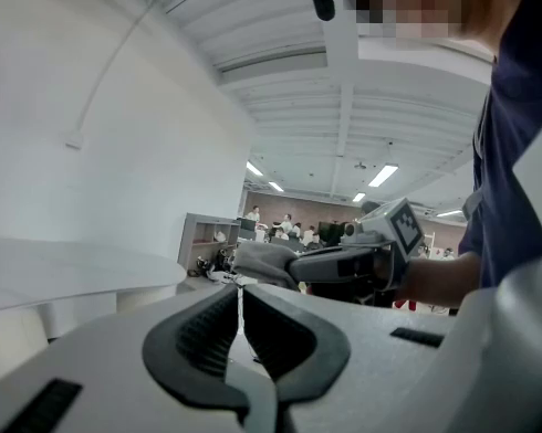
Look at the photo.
Give an estimate of the distance between the point at 110,170 and the point at 272,103. Use cm. Digits only. 190.4
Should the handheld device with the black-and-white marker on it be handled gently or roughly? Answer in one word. Gently
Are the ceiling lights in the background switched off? No, they're lit
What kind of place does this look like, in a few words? A large indoor workspace
